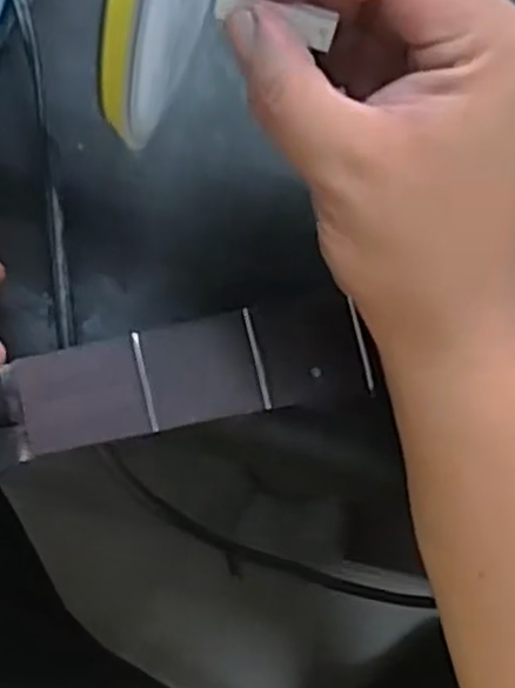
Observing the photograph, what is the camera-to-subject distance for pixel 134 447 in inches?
38.01

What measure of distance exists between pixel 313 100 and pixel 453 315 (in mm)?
80

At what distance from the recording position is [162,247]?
1.181ft

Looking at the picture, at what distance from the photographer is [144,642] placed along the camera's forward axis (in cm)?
101.2

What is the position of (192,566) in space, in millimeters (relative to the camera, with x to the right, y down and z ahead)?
(-86, 291, 1023)

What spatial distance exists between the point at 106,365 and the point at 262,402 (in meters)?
0.063

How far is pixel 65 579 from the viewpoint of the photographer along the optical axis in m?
0.993

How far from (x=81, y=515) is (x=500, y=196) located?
83.2 centimetres

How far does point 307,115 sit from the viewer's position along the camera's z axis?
266mm

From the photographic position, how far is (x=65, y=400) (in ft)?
1.015

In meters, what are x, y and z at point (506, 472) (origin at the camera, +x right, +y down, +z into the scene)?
(0.085, 0.045, 0.282)

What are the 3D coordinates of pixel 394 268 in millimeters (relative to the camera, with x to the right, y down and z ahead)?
(43, -22, 271)

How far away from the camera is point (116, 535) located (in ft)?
3.305

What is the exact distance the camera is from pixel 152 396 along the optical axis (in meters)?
0.319

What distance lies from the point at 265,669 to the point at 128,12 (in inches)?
36.61

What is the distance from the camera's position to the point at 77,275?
34.4 centimetres

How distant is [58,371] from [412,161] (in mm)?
148

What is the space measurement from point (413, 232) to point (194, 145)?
0.454 ft
